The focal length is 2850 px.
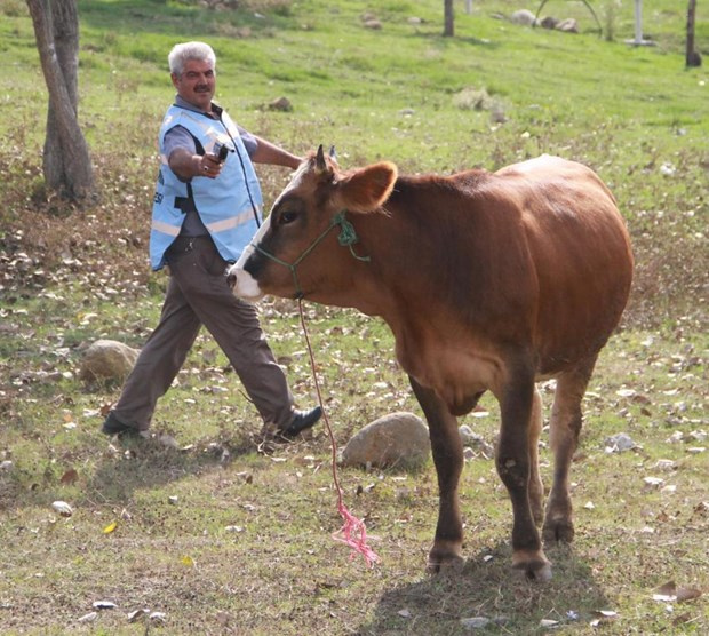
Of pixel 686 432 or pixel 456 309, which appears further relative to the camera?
pixel 686 432

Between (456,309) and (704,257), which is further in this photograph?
(704,257)

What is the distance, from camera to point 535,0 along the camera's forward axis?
259 ft

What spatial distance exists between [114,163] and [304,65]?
18532 millimetres

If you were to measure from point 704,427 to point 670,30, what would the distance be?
175ft

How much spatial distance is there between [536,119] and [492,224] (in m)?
31.5

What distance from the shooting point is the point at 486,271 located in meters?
13.8

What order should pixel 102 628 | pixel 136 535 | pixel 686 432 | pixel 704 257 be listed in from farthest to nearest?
pixel 704 257, pixel 686 432, pixel 136 535, pixel 102 628

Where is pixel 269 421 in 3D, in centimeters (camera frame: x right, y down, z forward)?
(-58, 71, 1958)

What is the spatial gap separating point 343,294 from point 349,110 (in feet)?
104

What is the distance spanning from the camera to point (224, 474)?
18.4 metres

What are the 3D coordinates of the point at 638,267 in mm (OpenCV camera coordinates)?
(2969, -532, 29812)

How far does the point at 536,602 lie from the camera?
1346 cm

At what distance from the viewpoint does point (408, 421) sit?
18766 mm

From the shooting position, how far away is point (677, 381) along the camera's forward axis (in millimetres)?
23156

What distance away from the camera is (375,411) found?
21203mm

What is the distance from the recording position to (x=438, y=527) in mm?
14828

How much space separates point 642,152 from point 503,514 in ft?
80.0

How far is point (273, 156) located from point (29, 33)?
3254 cm

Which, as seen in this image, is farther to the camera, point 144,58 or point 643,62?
point 643,62

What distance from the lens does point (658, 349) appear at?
2539cm

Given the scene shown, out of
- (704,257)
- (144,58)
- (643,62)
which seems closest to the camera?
(704,257)

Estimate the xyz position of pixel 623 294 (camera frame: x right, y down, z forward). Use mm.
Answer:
(1571, -137, 16641)
